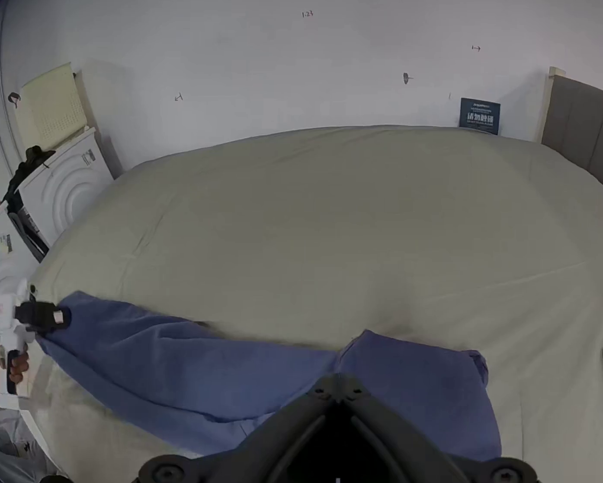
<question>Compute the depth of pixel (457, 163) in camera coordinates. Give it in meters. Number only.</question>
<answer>0.49</answer>
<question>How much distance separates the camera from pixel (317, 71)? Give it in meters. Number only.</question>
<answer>0.80</answer>
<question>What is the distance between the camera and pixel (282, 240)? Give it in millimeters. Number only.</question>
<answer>379</answer>
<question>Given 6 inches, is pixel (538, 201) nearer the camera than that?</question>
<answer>no</answer>
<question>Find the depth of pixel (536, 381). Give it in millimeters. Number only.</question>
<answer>138</answer>
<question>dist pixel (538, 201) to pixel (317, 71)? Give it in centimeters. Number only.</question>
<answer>84</answer>
